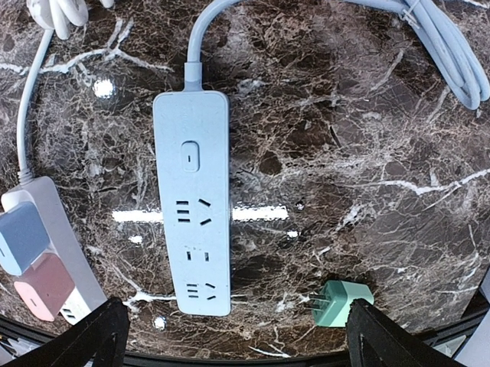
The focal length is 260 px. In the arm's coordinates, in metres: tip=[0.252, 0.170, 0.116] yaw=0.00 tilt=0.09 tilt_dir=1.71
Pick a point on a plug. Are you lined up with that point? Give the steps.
Plug: at (331, 307)
Going straight down, the gripper lands at: (240, 205)
Offset right in the image ≈ 0.077 m
Offset up in the image ≈ -0.086 m
Image right, in the arm's axes = (cos(yaw), sin(yaw)) = (cos(0.00), sin(0.00)) = (1.000, 0.000)
Image up, in the arm's axes = (-sin(yaw), cos(yaw)) = (0.000, 1.000)
Move = offset right × image right + offset up × image up = 0.077 × (1.000, 0.000) + (-0.086) × (0.000, 1.000) = (0.077, -0.086) m
Goal = tip + move = (0.252, 0.170) + (0.077, -0.086) = (0.329, 0.084) m
Length of the move = √(0.077² + (-0.086)²) = 0.115 m
Lined up (within 0.02 m)? 0.115 ≥ 0.02, so no
